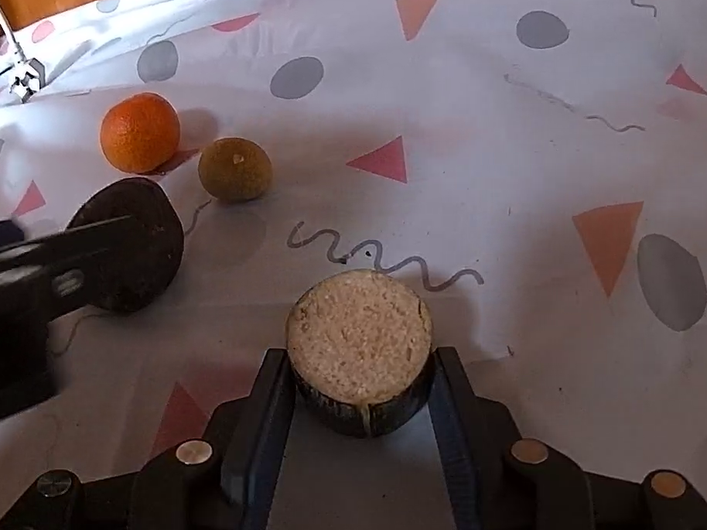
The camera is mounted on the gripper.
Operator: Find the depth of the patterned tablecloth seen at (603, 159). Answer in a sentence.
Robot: Looking through the camera, the patterned tablecloth is about 17.2 cm away.
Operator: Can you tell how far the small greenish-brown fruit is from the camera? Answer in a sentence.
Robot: From the lens, the small greenish-brown fruit is about 17.6 cm away.
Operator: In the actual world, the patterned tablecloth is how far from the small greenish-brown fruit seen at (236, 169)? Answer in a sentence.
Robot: The actual distance between the patterned tablecloth and the small greenish-brown fruit is close to 14.5 cm.
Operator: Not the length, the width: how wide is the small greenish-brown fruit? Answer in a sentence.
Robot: To fit around the small greenish-brown fruit, the fingers should spread 2.9 cm.
